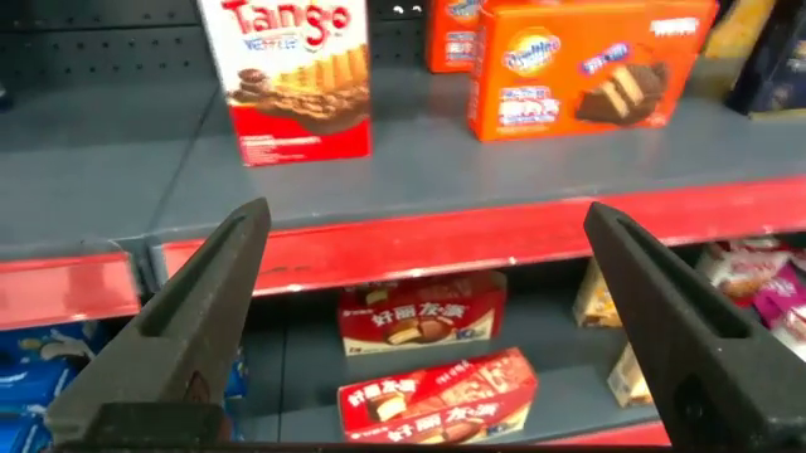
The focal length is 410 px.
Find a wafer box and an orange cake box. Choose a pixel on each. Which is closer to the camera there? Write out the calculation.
Wafer box: at (296, 76), depth ≈ 27.8 cm
Orange cake box: at (579, 69), depth ≈ 31.3 cm
Depths: 27.8 < 31.3
Closer: wafer box
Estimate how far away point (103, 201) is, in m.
0.286
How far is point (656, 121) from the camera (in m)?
0.352
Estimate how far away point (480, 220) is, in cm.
27.3
